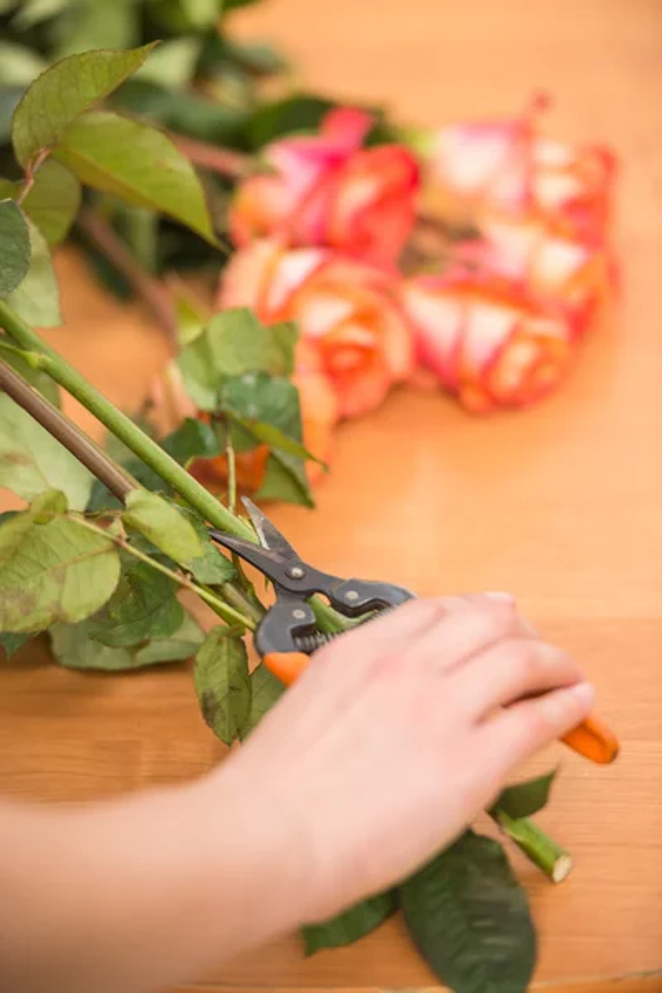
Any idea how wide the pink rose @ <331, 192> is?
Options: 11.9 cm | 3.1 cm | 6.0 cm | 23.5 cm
6.0 cm

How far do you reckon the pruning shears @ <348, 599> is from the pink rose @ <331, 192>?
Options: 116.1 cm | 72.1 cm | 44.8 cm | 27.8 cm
27.8 cm

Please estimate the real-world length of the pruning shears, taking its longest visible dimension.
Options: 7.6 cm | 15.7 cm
15.7 cm

